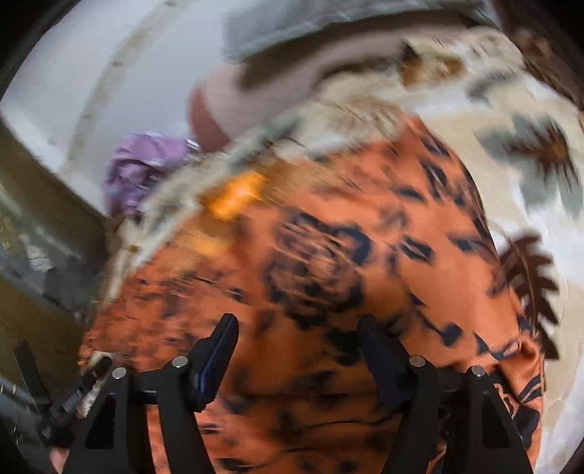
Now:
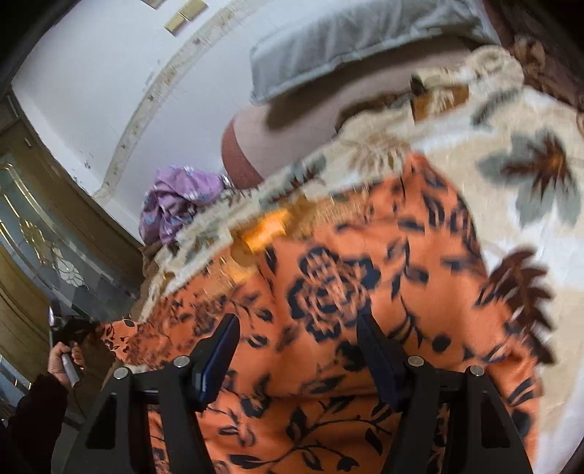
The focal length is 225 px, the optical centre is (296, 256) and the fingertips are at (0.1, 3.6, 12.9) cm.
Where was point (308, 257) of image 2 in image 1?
[287, 227]
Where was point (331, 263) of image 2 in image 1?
[314, 235]
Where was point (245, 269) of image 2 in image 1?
[214, 241]
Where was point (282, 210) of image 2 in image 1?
[254, 173]
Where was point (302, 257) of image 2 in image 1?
[281, 227]
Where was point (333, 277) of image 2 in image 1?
[317, 251]
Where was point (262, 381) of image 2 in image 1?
[242, 374]
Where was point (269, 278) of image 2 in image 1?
[242, 252]
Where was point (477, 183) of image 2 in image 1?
[478, 157]
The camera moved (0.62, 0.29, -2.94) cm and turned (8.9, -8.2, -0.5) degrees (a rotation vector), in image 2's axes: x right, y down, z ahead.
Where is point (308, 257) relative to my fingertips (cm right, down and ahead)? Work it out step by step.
In image 1: (287, 227)
Lens distortion: too large to triangulate
Depth ~ 18.9 cm
Right of the camera = (x - centre x) * depth / focal length = (308 - 296) * 18.9 / 225 = 1.0 cm
Down from the camera = (y - centre y) * depth / focal length = (257 - 256) * 18.9 / 225 = 0.1 cm
From the fingertips = (right, down, depth) - fingertips = (1.0, 0.1, 18.9) - (0.1, 3.6, 12.9) = (0.9, -3.5, 6.0) cm
Is that point where the fingertips would close? no
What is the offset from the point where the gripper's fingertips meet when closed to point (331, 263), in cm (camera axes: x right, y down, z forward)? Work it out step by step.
In image 1: (314, 235)
Lens distortion: small
Corrected for the turn = (314, 235) rotated by (-8.9, 8.2, 0.5) degrees = (347, 270)
Disparity in x = 347 - 331 = 16 px
Pixels from centre = 347 - 296 = 51 px
Depth = (focal length * move right - pixels from centre * move ahead) / disparity = (225 * 0.62 - 51 * (-2.94)) / 16 = (139.5 - (-149.94)) / 16 = 289.44 / 16 = 18.1 cm
Right of the camera = (x - centre x) * depth / focal length = (331 - 296) * 18.1 / 225 = 2.8 cm
Down from the camera = (y - centre y) * depth / focal length = (263 - 256) * 18.1 / 225 = 0.6 cm
From the fingertips = (right, down, depth) - fingertips = (2.8, 0.6, 18.1) - (0.1, 3.6, 12.9) = (2.7, -3.0, 5.2) cm
Is that point where the fingertips would close? no
